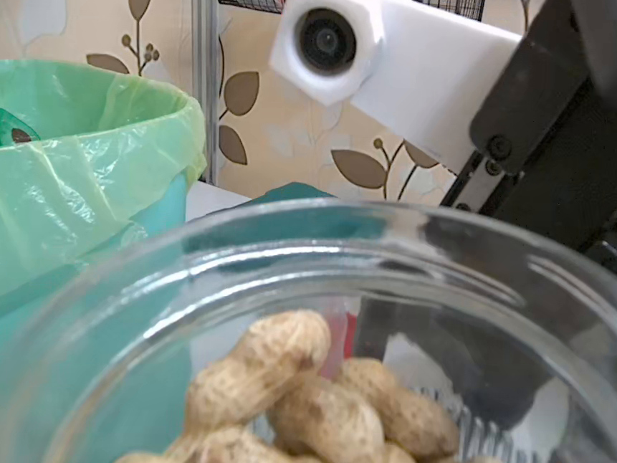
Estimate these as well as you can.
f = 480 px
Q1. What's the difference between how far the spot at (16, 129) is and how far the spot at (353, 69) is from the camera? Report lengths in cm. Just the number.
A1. 28.0

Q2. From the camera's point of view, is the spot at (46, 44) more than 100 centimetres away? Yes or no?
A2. no

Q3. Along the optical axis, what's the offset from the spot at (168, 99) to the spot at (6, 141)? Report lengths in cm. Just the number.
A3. 6.7

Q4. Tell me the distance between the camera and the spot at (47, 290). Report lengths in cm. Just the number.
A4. 26.4

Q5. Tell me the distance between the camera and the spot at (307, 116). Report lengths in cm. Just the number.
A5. 85.4

